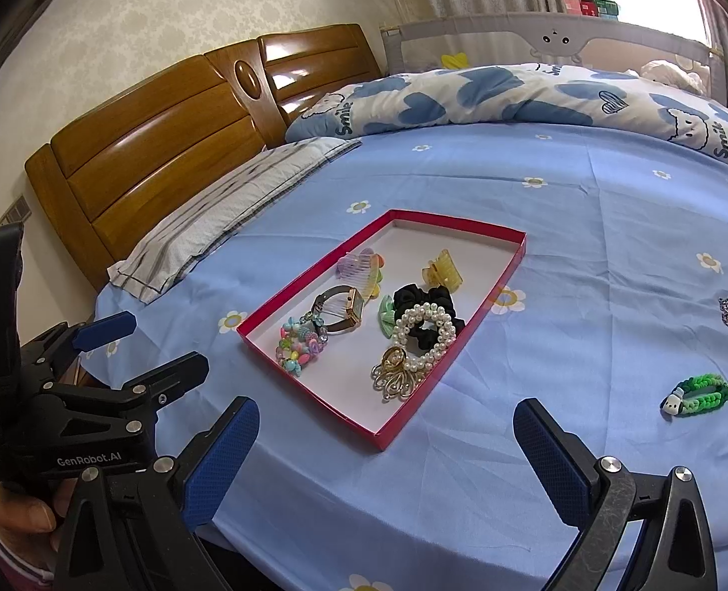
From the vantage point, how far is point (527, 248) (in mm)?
340

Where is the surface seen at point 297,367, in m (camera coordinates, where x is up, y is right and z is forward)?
(-0.068, -0.064, 0.283)

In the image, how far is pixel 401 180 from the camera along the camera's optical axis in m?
0.590

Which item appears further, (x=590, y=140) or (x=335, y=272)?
(x=590, y=140)

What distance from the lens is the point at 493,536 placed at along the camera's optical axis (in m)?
0.133

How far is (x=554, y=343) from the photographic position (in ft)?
0.759

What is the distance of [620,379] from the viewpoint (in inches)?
7.11

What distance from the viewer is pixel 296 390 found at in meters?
0.266

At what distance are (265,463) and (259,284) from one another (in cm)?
28.5

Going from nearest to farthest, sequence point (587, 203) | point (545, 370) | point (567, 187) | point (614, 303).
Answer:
point (545, 370)
point (614, 303)
point (587, 203)
point (567, 187)

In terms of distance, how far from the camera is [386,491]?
0.178 meters

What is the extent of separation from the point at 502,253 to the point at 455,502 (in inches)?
11.22

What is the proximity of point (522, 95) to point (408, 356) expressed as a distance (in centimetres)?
86.1

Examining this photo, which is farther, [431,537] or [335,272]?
[335,272]

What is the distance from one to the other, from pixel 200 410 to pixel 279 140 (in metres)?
1.146

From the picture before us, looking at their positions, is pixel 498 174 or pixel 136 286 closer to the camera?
pixel 498 174

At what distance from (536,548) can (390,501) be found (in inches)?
4.05

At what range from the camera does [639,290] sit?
0.773 feet

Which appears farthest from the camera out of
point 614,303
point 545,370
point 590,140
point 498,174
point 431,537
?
point 590,140

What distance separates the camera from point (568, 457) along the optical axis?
2.43 inches

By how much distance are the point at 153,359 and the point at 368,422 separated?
345 mm

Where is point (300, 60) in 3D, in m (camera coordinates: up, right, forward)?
(1.088, -0.311, 1.099)

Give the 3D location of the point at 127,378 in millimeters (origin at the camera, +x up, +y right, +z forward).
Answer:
(-124, -379, 369)
